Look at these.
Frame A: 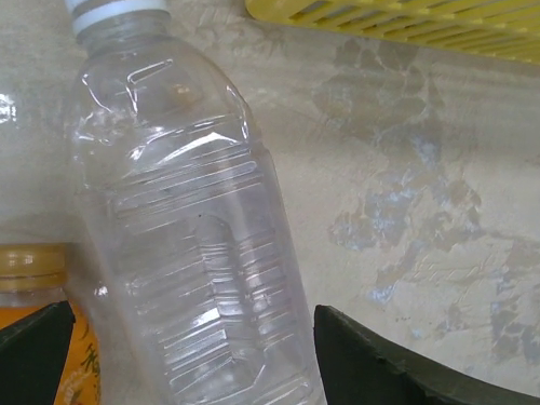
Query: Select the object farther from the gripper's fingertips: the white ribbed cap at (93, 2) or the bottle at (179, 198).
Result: The white ribbed cap.
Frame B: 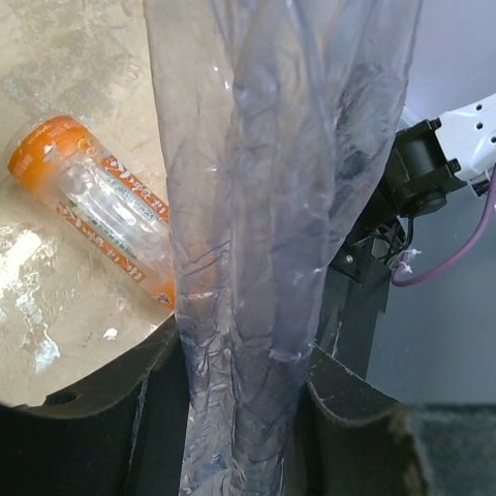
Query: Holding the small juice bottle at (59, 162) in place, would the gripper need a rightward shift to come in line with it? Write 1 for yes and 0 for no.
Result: 0
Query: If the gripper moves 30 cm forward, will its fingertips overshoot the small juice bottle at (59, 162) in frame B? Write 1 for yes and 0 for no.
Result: 1
